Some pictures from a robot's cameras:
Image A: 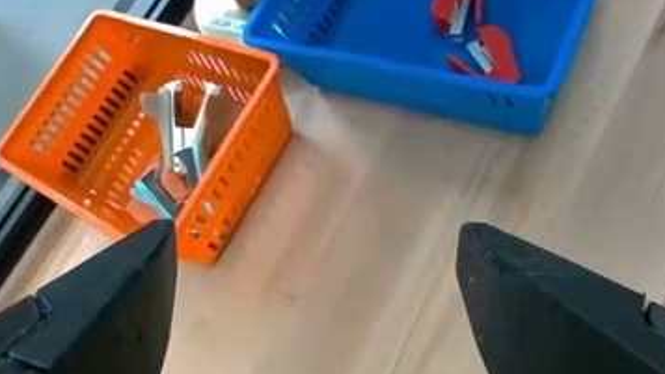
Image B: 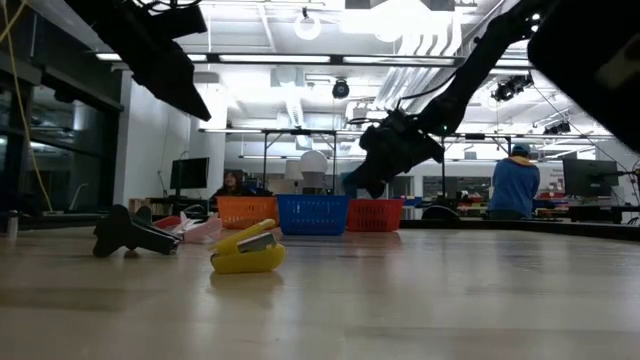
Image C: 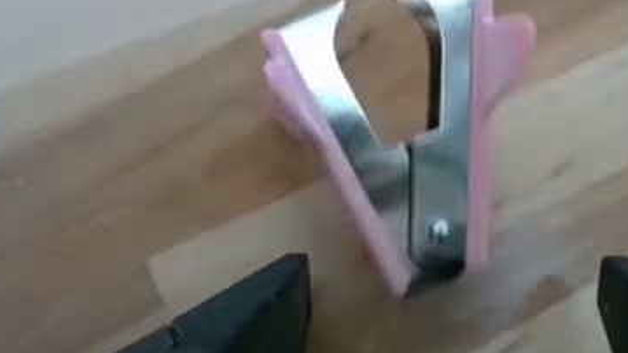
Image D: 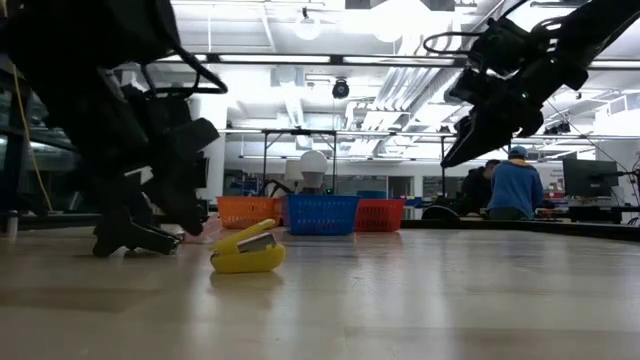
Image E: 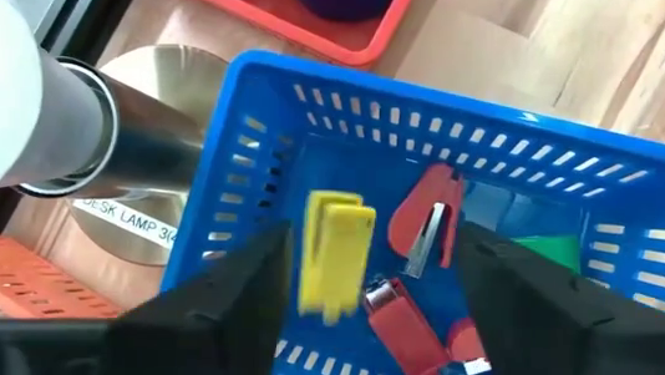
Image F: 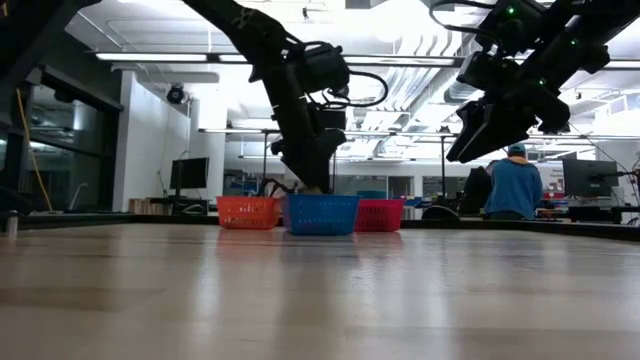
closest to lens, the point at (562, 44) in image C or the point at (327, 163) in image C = The point at (327, 163) in image C.
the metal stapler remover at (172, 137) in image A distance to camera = 0.334 m.
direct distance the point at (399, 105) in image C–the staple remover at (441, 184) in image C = 0.024 m.
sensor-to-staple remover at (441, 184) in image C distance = 0.098 m.
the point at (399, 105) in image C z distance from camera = 0.116 m.
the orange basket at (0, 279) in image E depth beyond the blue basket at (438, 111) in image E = 0.027 m.
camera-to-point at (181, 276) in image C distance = 0.107 m.
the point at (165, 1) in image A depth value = 0.397 m.
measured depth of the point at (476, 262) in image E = 0.094 m.
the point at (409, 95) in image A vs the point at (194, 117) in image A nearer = The point at (409, 95) in image A.
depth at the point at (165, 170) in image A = 0.330 m.
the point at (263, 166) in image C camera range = 0.113 m.
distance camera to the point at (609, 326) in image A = 0.073 m.
